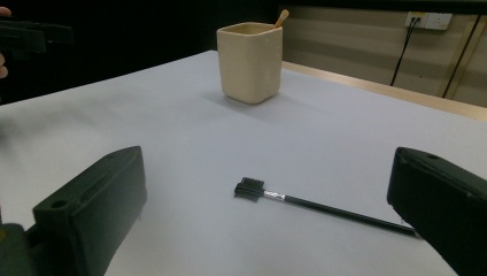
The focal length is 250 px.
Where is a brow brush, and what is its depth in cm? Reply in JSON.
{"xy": [249, 190], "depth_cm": 24.6}
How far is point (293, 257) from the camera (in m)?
0.191
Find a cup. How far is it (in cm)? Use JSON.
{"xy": [249, 40], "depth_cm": 34.5}
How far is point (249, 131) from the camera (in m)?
0.341
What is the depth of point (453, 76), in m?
1.190
